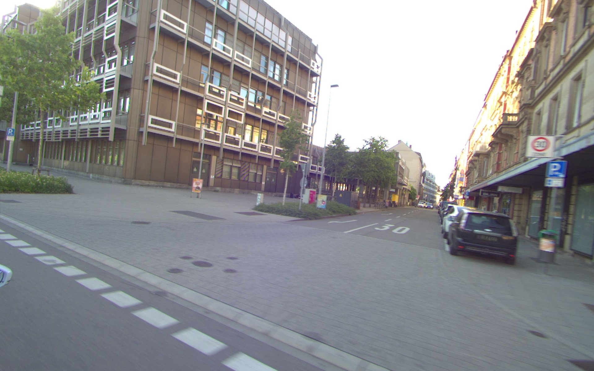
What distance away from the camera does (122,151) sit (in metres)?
25.5

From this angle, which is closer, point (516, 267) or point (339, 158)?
point (516, 267)

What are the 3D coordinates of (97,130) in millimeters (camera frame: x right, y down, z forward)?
(-16690, -5049, 25393)

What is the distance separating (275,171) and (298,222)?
24.1 meters

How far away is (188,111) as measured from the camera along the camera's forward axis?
91.7 ft

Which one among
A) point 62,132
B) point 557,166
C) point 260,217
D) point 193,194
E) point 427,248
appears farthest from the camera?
point 62,132

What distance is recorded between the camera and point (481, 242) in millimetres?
8870

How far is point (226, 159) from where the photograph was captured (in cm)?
3222

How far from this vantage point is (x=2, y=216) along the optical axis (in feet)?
25.4

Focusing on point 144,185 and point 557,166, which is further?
point 144,185

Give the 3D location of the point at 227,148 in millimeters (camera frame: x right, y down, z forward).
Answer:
(-7074, -4348, 30593)

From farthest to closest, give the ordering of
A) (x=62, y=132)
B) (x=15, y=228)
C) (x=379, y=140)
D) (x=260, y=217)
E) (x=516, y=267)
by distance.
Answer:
(x=379, y=140)
(x=62, y=132)
(x=260, y=217)
(x=516, y=267)
(x=15, y=228)

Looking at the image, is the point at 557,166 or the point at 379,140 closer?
the point at 557,166

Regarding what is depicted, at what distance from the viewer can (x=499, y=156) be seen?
28595 millimetres

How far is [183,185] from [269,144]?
12.2 m

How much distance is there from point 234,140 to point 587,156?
2878 cm

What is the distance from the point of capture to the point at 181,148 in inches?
1092

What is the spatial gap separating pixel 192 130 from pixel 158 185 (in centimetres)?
578

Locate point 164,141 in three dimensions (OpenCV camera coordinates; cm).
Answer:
(-1160, -433, 2643)

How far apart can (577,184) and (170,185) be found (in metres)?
27.2

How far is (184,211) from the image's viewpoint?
512 inches

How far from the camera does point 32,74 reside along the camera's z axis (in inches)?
553

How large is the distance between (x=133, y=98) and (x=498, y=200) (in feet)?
108
